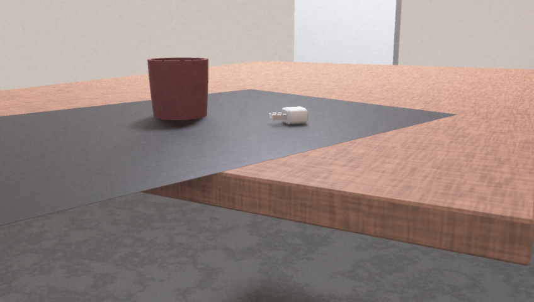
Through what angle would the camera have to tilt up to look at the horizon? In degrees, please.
14°
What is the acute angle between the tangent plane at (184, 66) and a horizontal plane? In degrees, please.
89°
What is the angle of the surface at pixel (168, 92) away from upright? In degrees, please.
3°
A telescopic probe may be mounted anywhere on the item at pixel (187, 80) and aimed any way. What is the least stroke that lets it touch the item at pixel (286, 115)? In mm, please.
94 mm
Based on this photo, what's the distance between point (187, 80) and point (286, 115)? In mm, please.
130 mm
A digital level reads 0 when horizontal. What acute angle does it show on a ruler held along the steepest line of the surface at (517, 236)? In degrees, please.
90°
